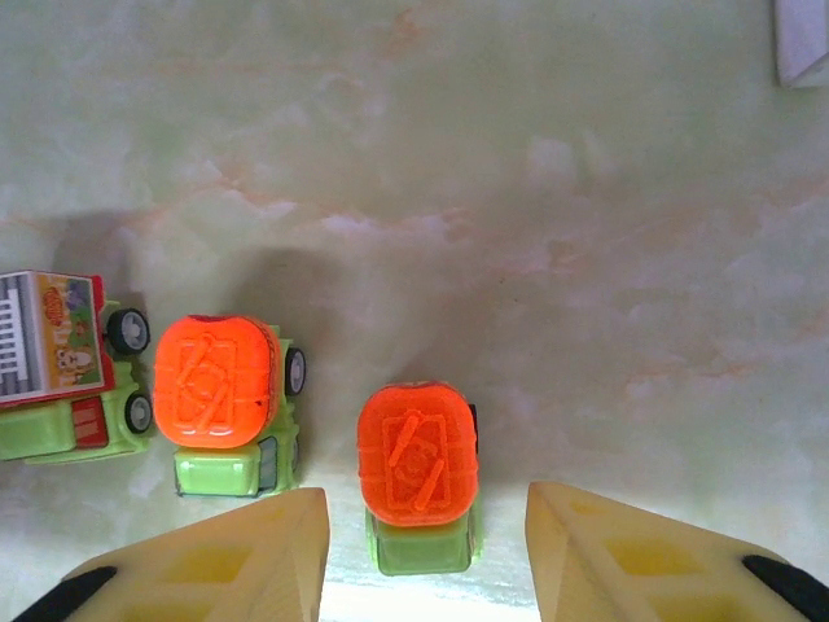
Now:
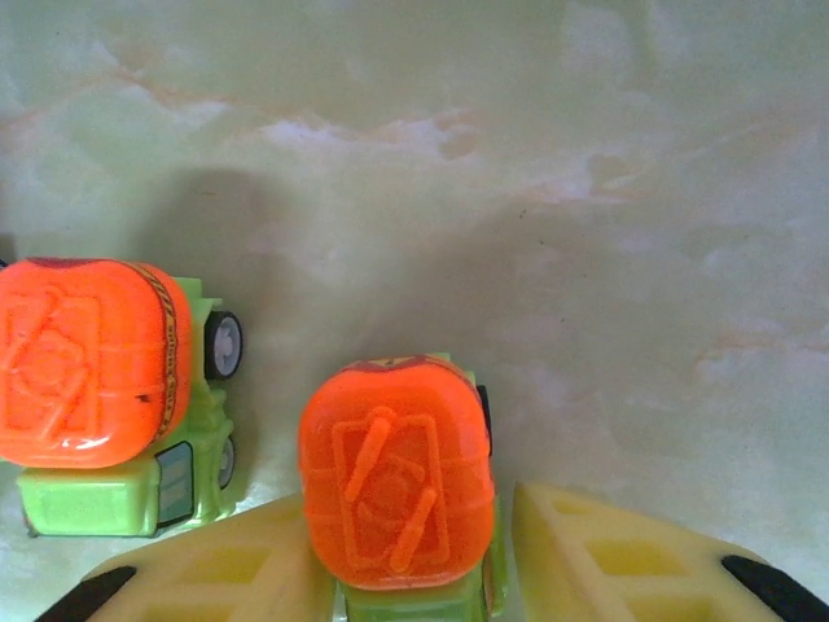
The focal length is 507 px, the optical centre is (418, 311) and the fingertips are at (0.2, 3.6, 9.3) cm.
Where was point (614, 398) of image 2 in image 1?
[568, 410]
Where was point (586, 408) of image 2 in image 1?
[547, 417]
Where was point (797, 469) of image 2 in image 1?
[697, 461]
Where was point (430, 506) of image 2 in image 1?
[440, 471]
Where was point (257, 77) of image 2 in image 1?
[317, 185]
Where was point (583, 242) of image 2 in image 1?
[545, 300]
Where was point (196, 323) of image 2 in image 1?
[280, 356]
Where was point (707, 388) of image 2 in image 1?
[633, 402]
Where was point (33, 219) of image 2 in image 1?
[158, 281]
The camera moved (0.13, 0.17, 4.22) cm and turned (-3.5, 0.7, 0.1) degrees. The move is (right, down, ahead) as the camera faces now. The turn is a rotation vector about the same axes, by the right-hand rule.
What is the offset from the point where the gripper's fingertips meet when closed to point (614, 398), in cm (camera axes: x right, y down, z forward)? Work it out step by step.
In image 1: (568, 410)
Lens distortion: small
Corrected for the turn = (568, 410) rotated by (3.5, -0.7, -0.1) degrees = (560, 378)
Shift in x = 560 - 614 = -54 px
Pixels from centre = 560 - 418 = 142 px
Depth = (focal length * move right - pixels from centre * move ahead) / shift = (507 * 0.13 - 142 * 4.22) / (-54) = (65.91 - 599.24) / (-54) = -533.33 / (-54) = 9.9 cm
Right of the camera = (x - centre x) * depth / focal length = (614 - 418) * 9.9 / 507 = 3.8 cm
Down from the camera = (y - centre y) * depth / focal length = (398 - 311) * 9.9 / 507 = 1.7 cm
Offset = (right, down, depth) - fingertips = (3.8, 1.7, 9.9) - (0.2, 3.6, 9.3) = (3.6, -1.9, 0.6) cm
Is that point where the fingertips would close? maybe
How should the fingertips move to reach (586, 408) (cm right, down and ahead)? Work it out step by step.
In image 1: (547, 417)
Lens distortion: small
Corrected for the turn = (547, 417) rotated by (3.5, -0.7, -0.1) degrees = (539, 385)
Shift in x = 539 - 586 = -47 px
Pixels from centre = 539 - 418 = 121 px
Depth = (focal length * move right - pixels from centre * move ahead) / shift = (507 * 0.13 - 121 * 4.22) / (-47) = (65.91 - 510.62) / (-47) = -444.71 / (-47) = 9.5 cm
Right of the camera = (x - centre x) * depth / focal length = (586 - 418) * 9.5 / 507 = 3.1 cm
Down from the camera = (y - centre y) * depth / focal length = (408 - 311) * 9.5 / 507 = 1.8 cm
Offset = (right, down, depth) - fingertips = (3.1, 1.8, 9.5) - (0.2, 3.6, 9.3) = (2.9, -1.8, 0.2) cm
Is that point where the fingertips would close? maybe
